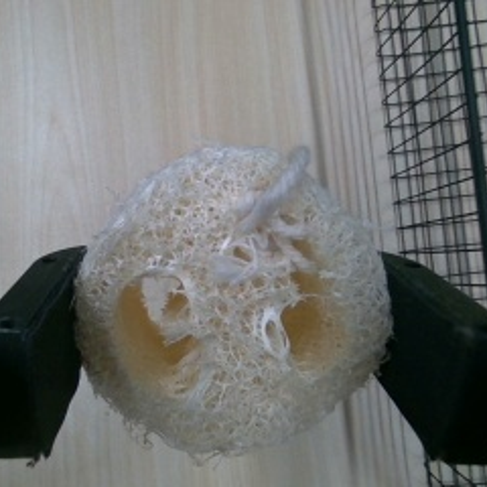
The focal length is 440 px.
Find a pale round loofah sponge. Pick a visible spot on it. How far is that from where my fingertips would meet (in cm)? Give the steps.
Where the fingertips would meet: at (214, 269), depth ≈ 11.2 cm
Pale round loofah sponge: at (232, 299), depth ≈ 7.0 cm
Ahead = object depth - fingertip depth = 7.0 - 11.2 = -4.2 cm
Right of the fingertips ≈ -0.1 cm
Down from the fingertips ≈ 0.2 cm
Distance = sqrt(ahead^2 + right^2 + down^2) = sqrt((-4.2)^2 + (-0.1)^2 + 0.2^2) = 4.2 cm
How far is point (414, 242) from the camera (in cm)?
22.7
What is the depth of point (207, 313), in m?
0.070
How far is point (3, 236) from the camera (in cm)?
24.0
